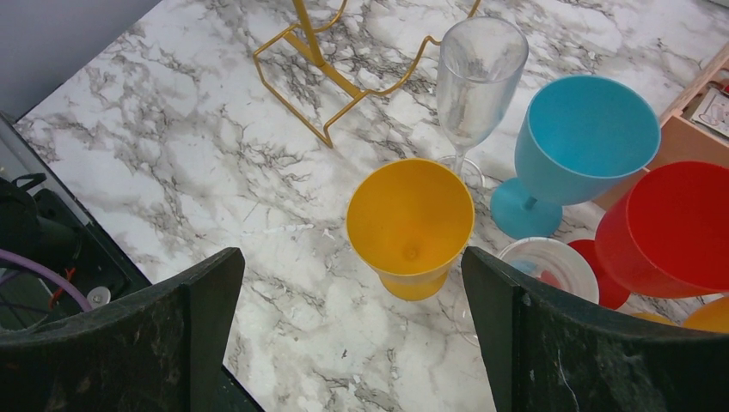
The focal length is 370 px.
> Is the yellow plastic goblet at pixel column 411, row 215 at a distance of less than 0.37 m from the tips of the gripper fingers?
yes
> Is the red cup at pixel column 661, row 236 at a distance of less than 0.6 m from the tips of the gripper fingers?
yes
